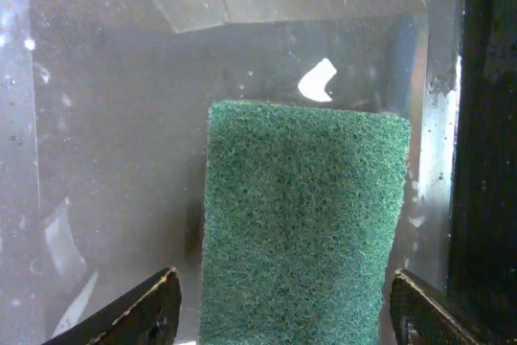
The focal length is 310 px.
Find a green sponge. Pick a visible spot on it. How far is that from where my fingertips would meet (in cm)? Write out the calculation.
Where the fingertips would meet: pixel (283, 285), depth ≈ 9.5 cm
Green sponge: pixel (307, 163), depth ≈ 8.4 cm
Forward = object depth − fingertip depth = 8.4 − 9.5 = -1.1 cm
Right of the fingertips ≈ 0.7 cm
Down from the fingertips ≈ -3.7 cm
Total distance = √(forward² + right² + down²) = √((-1.1)² + 0.7² + (-3.7)²) = 3.9 cm
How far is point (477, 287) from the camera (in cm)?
10.3
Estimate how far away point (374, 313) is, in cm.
8.9
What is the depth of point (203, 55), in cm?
10.7
